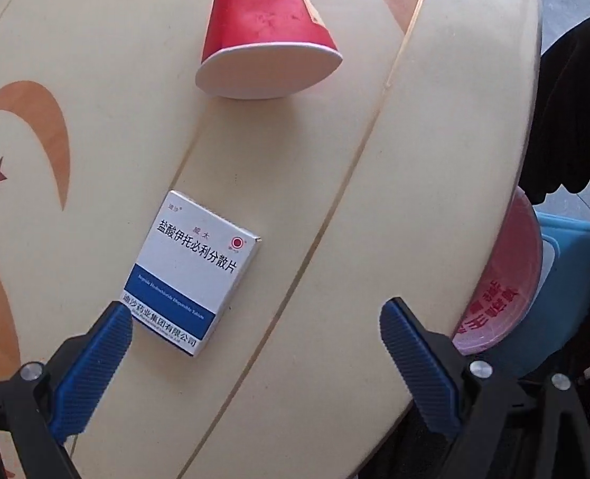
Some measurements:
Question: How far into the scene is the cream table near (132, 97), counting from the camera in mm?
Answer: 200 millimeters

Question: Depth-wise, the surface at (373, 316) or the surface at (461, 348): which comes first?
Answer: the surface at (373, 316)

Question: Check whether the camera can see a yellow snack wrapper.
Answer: no

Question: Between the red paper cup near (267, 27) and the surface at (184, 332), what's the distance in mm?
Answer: 178 millimeters

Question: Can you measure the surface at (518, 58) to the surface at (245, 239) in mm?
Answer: 265 millimeters

